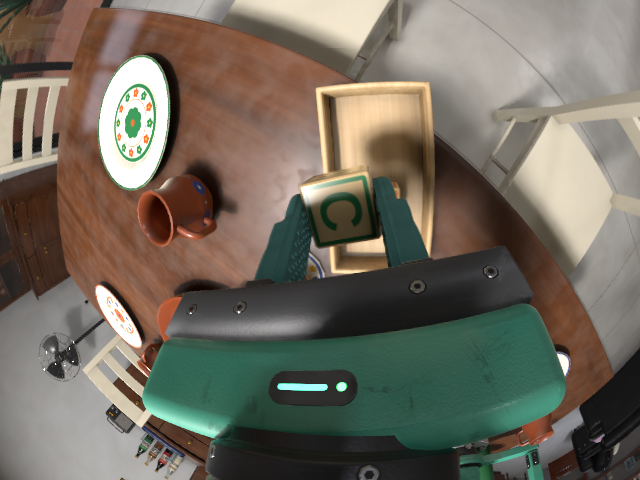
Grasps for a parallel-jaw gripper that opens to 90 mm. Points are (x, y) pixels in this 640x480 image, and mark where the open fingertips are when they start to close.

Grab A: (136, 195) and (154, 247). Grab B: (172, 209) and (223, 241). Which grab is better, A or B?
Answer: B

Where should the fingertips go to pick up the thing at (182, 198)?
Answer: [[165, 177], [183, 244]]

